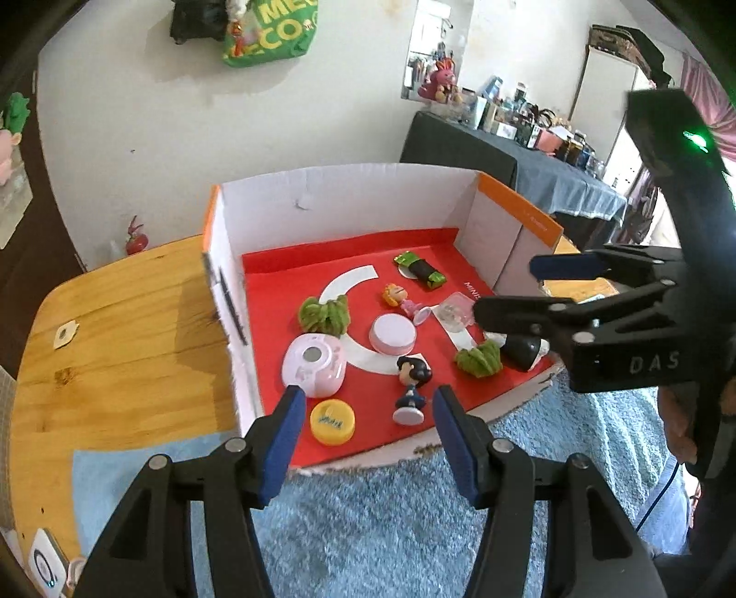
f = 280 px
[request] I want to know how far the open cardboard box seen at (345, 207) is from the camera.
a: 0.289 m
b: 0.137 m
[reply] a
[request] I want to know how far the pink round case seen at (315, 368) is from the camera.
a: 0.065 m
b: 0.036 m
c: 0.213 m
d: 0.118 m
[reply] c
[request] I want to know how far the blue fuzzy mat seen at (368, 529) is from the camera.
a: 0.255 m
b: 0.401 m
c: 0.162 m
d: 0.630 m
[reply] c
[request] I want to know how far the point at (394, 176) is from the camera.
a: 0.412 m
b: 0.282 m
[reply] b
[request] I want to know how far the point at (229, 455) is from the camera.
a: 0.014 m
b: 0.069 m
c: 0.031 m
[reply] b
[request] I want to know how far the yellow cap seen at (332, 421) is from the camera.
a: 0.334 m
b: 0.187 m
[reply] b
